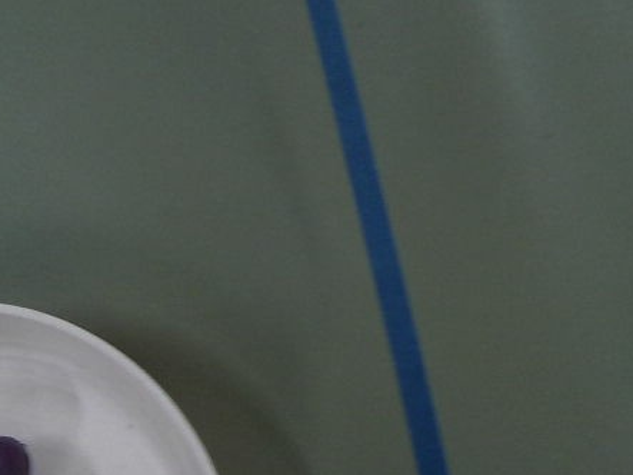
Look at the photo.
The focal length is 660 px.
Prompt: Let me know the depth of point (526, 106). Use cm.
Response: about 23.0 cm

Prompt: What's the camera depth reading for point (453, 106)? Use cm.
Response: about 23.3 cm

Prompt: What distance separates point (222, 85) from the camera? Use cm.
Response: about 24.2 cm

